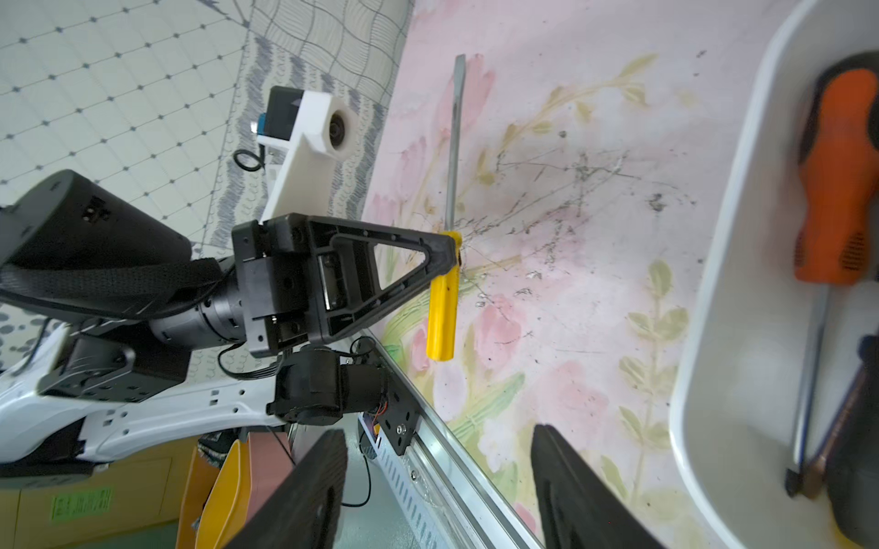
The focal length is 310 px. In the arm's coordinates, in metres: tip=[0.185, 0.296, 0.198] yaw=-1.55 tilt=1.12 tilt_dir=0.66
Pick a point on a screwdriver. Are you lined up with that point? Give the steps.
Screwdriver: pixel (444, 284)
Going straight down, the gripper lands at: (655, 415)
Error right in the image ≈ -0.041 m
Error up in the image ≈ 0.066 m
Image right, in the arm's axes = (cos(yaw), sin(yaw)) = (cos(-1.55), sin(-1.55)) = (0.021, -1.000)
Image up, in the arm's axes = (-sin(yaw), cos(yaw)) = (1.000, 0.021)
Move = error right × image right + error up × image up = -0.041 × (0.021, -1.000) + 0.066 × (1.000, 0.021) = (0.065, 0.042) m
New position = tip + move = (0.185, 0.296) + (0.065, 0.042) = (0.250, 0.338) m
Distance to move = √(0.065² + 0.042²) = 0.077 m
Lined up (within 0.02 m)? 0.077 ≥ 0.02, so no
